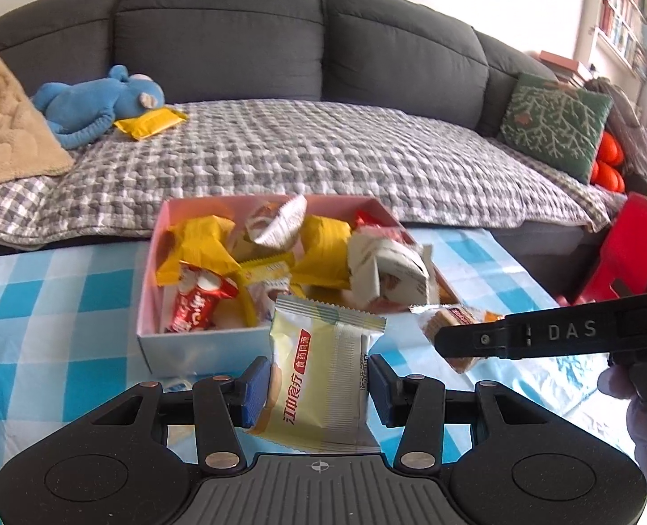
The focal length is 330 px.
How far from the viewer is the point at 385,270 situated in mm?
255

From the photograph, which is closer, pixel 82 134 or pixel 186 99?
pixel 82 134

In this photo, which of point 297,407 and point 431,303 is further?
point 431,303

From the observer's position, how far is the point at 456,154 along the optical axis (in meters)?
0.569

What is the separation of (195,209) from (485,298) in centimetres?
34.1

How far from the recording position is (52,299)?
0.814 ft

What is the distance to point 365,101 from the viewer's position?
0.867 meters

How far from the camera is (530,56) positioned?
1.060m

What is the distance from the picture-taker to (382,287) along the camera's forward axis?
26.4 cm

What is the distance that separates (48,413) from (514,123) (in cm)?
131.0

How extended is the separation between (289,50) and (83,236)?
2.295 ft

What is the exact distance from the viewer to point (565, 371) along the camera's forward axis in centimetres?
27.1

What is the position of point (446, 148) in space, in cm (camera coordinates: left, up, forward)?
(-23.7, 22.3, 59.0)

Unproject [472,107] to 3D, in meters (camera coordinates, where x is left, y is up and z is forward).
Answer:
(-0.506, 0.536, 0.972)

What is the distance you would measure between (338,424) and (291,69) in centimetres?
86.8

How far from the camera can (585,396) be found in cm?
24.3

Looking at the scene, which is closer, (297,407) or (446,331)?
(297,407)

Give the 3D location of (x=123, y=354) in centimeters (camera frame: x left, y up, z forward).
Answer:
(16.1, -7.1, 22.5)

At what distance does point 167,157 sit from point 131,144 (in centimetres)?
11.1

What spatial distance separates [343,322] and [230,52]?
31.88 inches

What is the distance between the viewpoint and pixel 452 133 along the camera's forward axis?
0.865m

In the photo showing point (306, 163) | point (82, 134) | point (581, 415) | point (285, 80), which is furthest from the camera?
point (285, 80)

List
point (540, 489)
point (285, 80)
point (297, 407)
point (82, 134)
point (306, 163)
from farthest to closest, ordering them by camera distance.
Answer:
1. point (285, 80)
2. point (82, 134)
3. point (306, 163)
4. point (297, 407)
5. point (540, 489)
